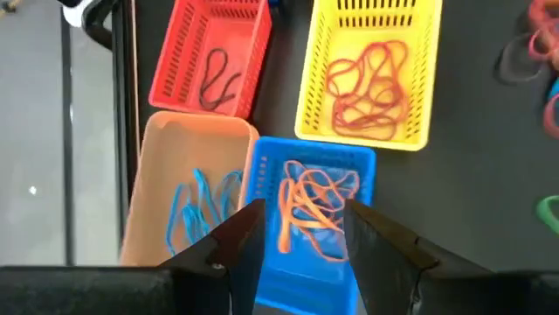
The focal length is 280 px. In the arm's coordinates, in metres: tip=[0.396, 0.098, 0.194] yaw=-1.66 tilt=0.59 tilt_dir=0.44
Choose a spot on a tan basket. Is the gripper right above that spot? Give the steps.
Tan basket: at (182, 189)
Spot straight below the gripper: (353, 206)
Error right in the picture ≈ -0.208 m
Error up in the picture ≈ 0.022 m
Picture right, in the arm's axes = (cos(yaw), sin(yaw)) = (cos(-1.66), sin(-1.66)) = (-0.089, -0.996)
Picture up, in the arm's axes = (-sin(yaw), cos(yaw)) = (0.996, -0.089)
Move = error right × picture right + error up × picture up = -0.208 × (-0.089, -0.996) + 0.022 × (0.996, -0.089) = (0.040, 0.205) m
Goal = tip + move = (0.396, 0.098) + (0.040, 0.205) = (0.436, 0.303) m
Length of the move = √(0.040² + 0.205²) = 0.209 m
Lined up (within 0.02 m)? 0.209 ≥ 0.02, so no
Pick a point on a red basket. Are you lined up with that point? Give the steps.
Red basket: at (210, 57)
Spot straight below the gripper: (353, 206)
Error right in the picture ≈ -0.174 m
Error up in the picture ≈ 0.192 m
Picture right, in the arm's axes = (cos(yaw), sin(yaw)) = (cos(-1.66), sin(-1.66)) = (-0.089, -0.996)
Picture up, in the arm's axes = (-sin(yaw), cos(yaw)) = (0.996, -0.089)
Move = error right × picture right + error up × picture up = -0.174 × (-0.089, -0.996) + 0.192 × (0.996, -0.089) = (0.207, 0.156) m
Goal = tip + move = (0.396, 0.098) + (0.207, 0.156) = (0.603, 0.254) m
Length of the move = √(0.207² + 0.156²) = 0.259 m
Lined up (within 0.02 m)? 0.259 ≥ 0.02, so no
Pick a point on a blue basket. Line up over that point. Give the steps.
Blue basket: at (307, 210)
Spot straight below the gripper: (353, 206)
Error right in the picture ≈ -0.047 m
Error up in the picture ≈ -0.004 m
Picture right, in the arm's axes = (cos(yaw), sin(yaw)) = (cos(-1.66), sin(-1.66)) = (-0.089, -0.996)
Picture up, in the arm's axes = (-sin(yaw), cos(yaw)) = (0.996, -0.089)
Move = error right × picture right + error up × picture up = -0.047 × (-0.089, -0.996) + (-0.004) × (0.996, -0.089) = (0.000, 0.047) m
Goal = tip + move = (0.396, 0.098) + (0.000, 0.047) = (0.396, 0.145) m
Length of the move = √(0.000² + 0.047²) = 0.047 m
Lined up before the move (within 0.02 m)? 0.047 ≥ 0.02, so no
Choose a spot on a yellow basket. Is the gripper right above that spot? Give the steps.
Yellow basket: at (371, 71)
Spot straight below the gripper: (353, 206)
Error right in the picture ≈ 0.025 m
Error up in the picture ≈ 0.144 m
Picture right, in the arm's axes = (cos(yaw), sin(yaw)) = (cos(-1.66), sin(-1.66)) = (-0.089, -0.996)
Picture up, in the arm's axes = (-sin(yaw), cos(yaw)) = (0.996, -0.089)
Move = error right × picture right + error up × picture up = 0.025 × (-0.089, -0.996) + 0.144 × (0.996, -0.089) = (0.141, -0.038) m
Goal = tip + move = (0.396, 0.098) + (0.141, -0.038) = (0.537, 0.060) m
Length of the move = √(0.141² + (-0.038)²) = 0.146 m
Lined up (within 0.02 m)? 0.146 ≥ 0.02, so no
